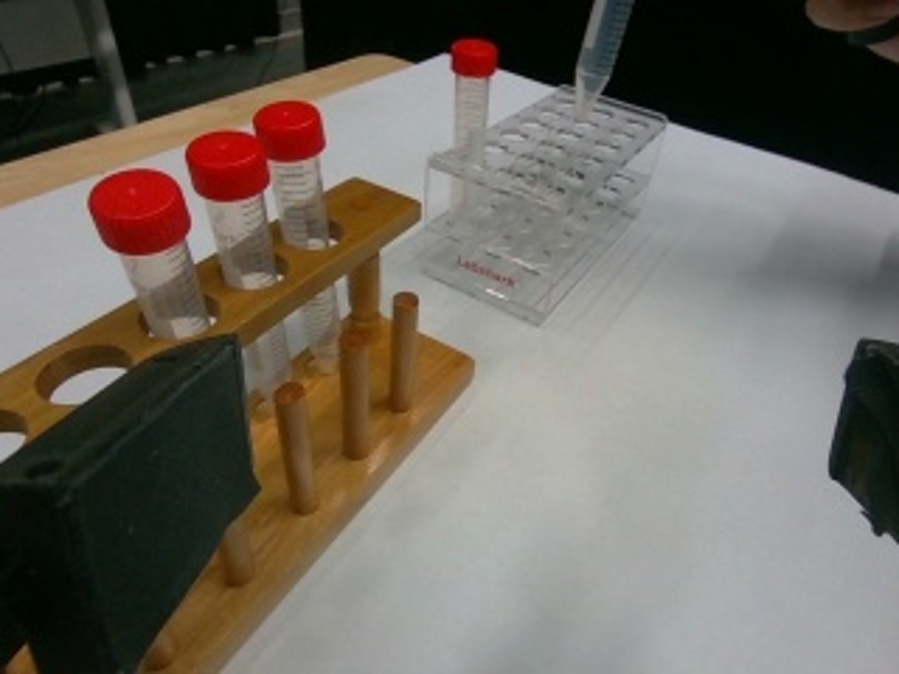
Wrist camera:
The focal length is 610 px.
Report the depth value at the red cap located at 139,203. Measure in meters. ~0.143 m.
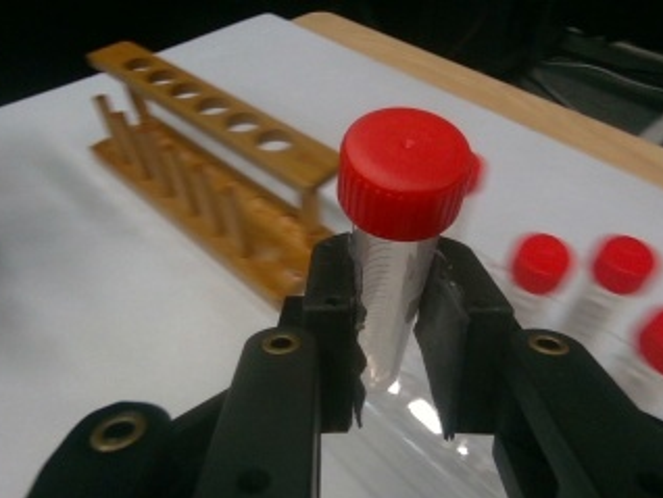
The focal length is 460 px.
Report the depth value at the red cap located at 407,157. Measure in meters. ~0.057 m.
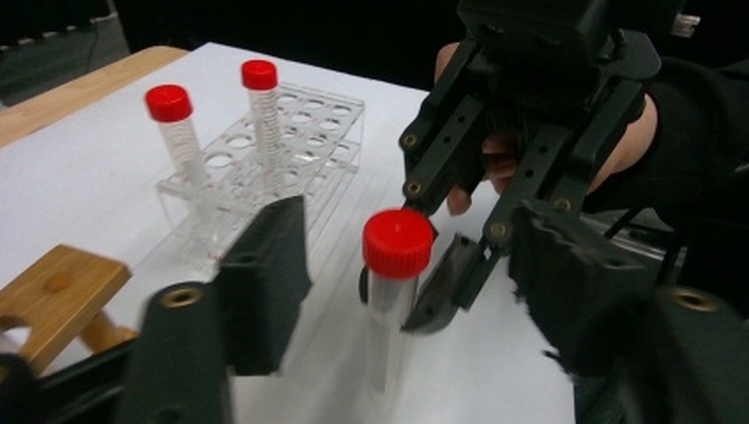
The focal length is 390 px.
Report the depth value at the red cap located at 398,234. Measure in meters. ~0.113 m.
